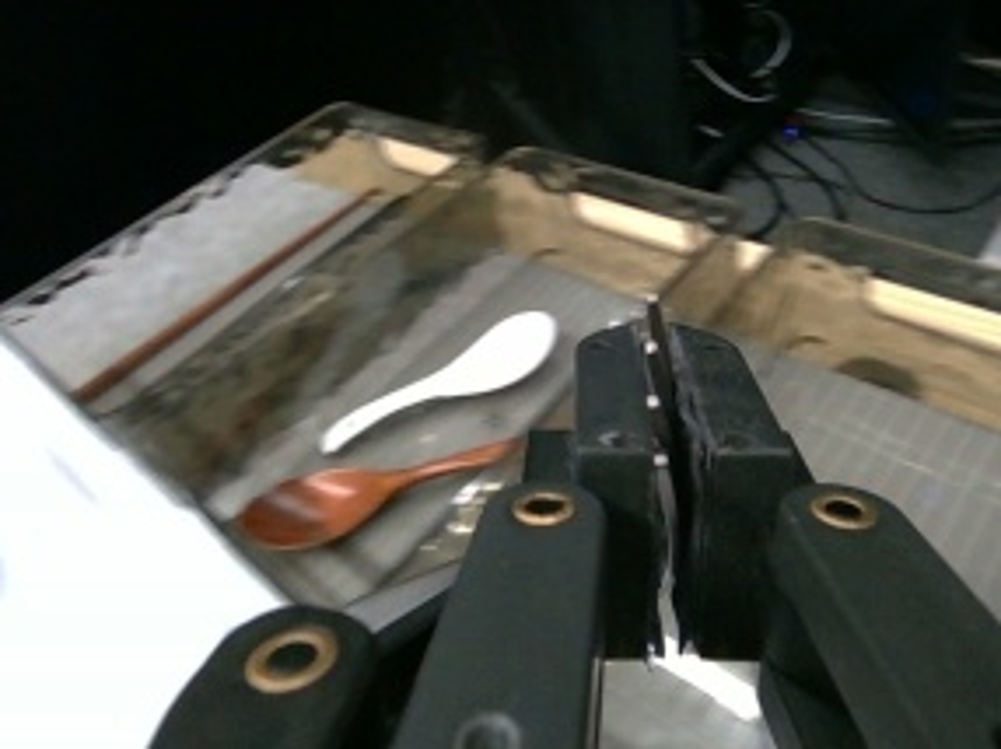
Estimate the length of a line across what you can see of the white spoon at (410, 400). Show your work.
Real size ≈ 13.7 cm
Edges: (320, 446), (555, 328)
Size in the image = √((555 - 320)² + (446 - 328)²) = 263 px
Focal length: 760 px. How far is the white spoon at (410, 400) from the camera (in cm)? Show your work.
Distance = focal length × real size / size in the image = 760 × 13.7 / 263 = 39.6 cm
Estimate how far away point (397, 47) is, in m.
1.352
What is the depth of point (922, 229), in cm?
144.7
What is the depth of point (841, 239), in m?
0.350
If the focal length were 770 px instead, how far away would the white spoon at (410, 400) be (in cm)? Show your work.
Distance = focal length × real size / size in the image = 770 × 13.7 / 263 = 40.1 cm
